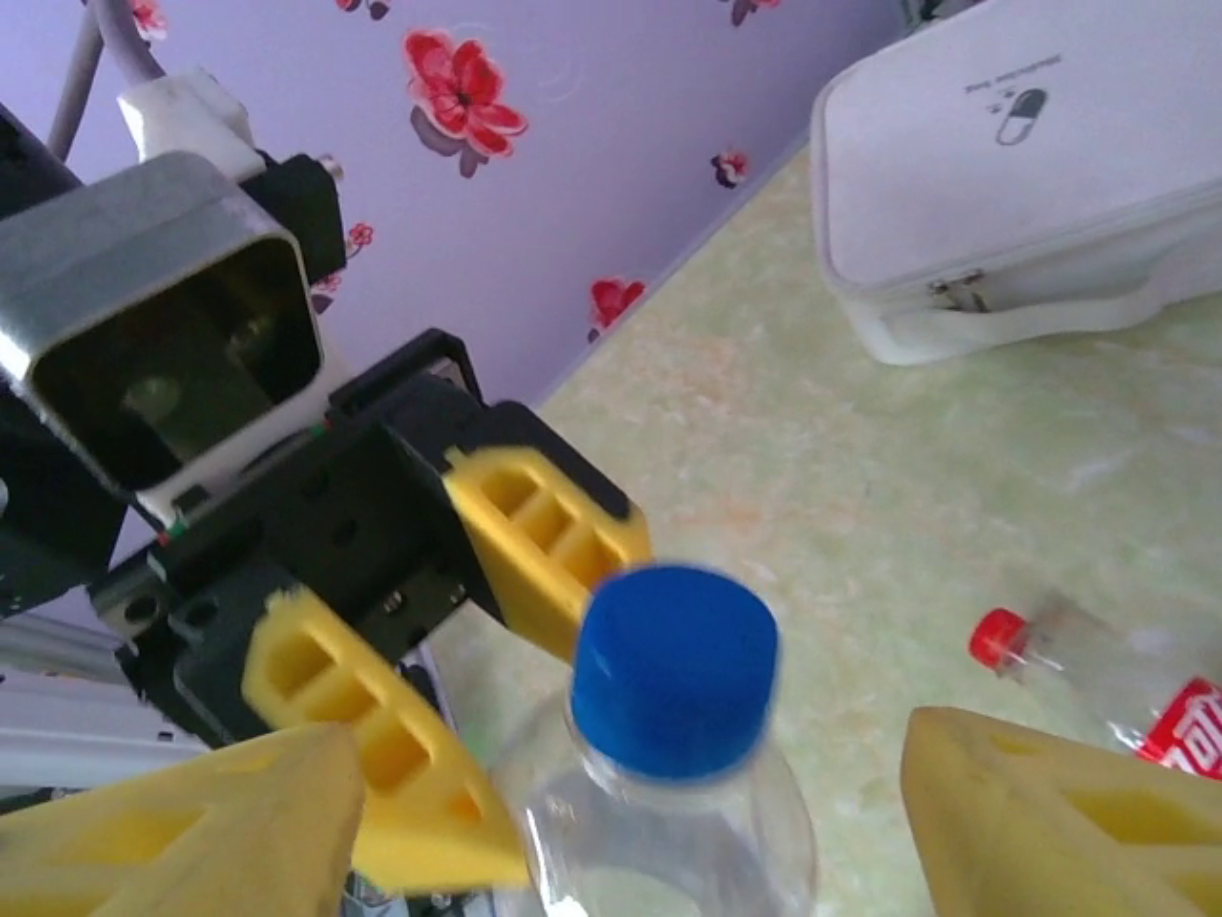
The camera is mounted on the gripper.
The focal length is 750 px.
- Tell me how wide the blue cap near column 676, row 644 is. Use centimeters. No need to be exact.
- Around 3 cm, I'd say.
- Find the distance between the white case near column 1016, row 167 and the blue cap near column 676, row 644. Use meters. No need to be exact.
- The distance is about 0.43 m.
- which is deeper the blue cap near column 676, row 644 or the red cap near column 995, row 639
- The red cap, I'd say.
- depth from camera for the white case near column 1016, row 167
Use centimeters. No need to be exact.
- Roughly 42 cm.
